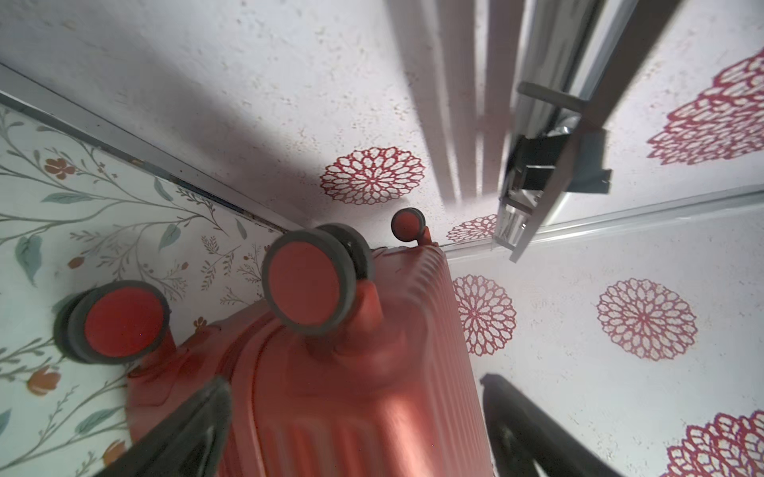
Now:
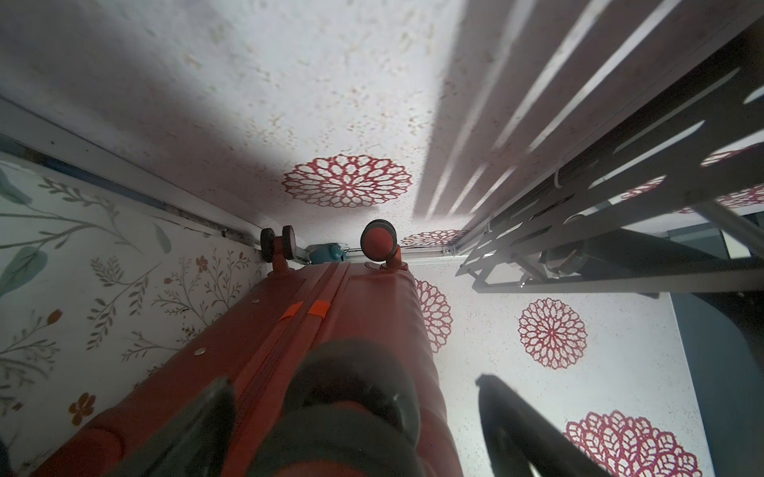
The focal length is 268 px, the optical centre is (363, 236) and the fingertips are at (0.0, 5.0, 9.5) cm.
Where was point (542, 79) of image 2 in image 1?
[479, 49]
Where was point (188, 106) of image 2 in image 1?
[248, 134]
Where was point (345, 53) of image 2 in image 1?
[330, 73]
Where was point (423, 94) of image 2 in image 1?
[394, 85]
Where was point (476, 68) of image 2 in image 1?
[423, 57]
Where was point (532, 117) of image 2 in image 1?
[493, 81]
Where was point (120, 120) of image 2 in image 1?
[213, 152]
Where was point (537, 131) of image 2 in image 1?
[508, 90]
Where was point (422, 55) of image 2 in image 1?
[379, 59]
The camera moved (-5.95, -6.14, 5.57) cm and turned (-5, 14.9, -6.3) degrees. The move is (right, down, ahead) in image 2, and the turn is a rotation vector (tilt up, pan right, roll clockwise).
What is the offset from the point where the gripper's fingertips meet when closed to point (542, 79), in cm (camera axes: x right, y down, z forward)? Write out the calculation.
In image 1: (479, 49)
Lens distortion: small
Without the rotation = (479, 49) rotated by (5, -14.9, 6.3) degrees = (428, 40)
Parallax in x = 428 - 542 = -114 px
Pixels from centre = 428 - 363 = 65 px
Depth = (focal length × move right - pixels from centre × move ahead) / parallax = (268 × (-5.95) - 65 × 5.57) / (-114) = (-1594.6 - 362.05) / (-114) = -1956.65 / (-114) = 17.2 cm
Right of the camera ≈ 11.6 cm
Down from the camera ≈ -9.6 cm
From the fingertips = (right, down, depth) - fingertips = (11.6, -9.6, 17.2) - (0.0, 5.0, 9.5) = (11.6, -14.6, 7.7) cm
Would the fingertips close on that exact spot? no
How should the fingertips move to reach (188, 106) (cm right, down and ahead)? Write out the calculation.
In image 1: (248, 134)
Lens distortion: small
Without the rotation = (248, 134) rotated by (5, -14.9, 6.3) degrees = (162, 67)
Parallax in y = 67 - 106 = -39 px
Pixels from centre = 67 - 236 = -169 px
Depth = (focal length × move down - pixels from centre × move ahead) / parallax = (268 × (-6.14) - (-169) × 5.57) / (-39) = (-1645.52 - (-941.33)) / (-39) = -704.19 / (-39) = 18.1 cm
Right of the camera ≈ -11.8 cm
Down from the camera ≈ -8.3 cm
From the fingertips = (right, down, depth) - fingertips = (-11.8, -8.3, 18.1) - (0.0, 5.0, 9.5) = (-11.8, -13.3, 8.6) cm
Would the fingertips close on that exact spot? no
